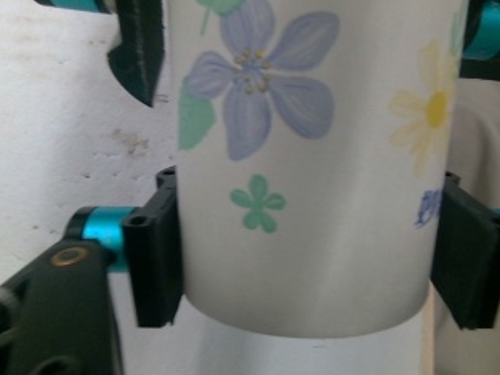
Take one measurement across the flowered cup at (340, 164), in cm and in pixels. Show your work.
True span ≈ 4.4 cm
Edges: (178, 164), (444, 164)
Span in pixels = 444 − 178 = 266 px
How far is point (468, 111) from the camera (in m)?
0.366
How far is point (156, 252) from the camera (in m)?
0.065
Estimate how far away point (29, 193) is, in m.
0.183
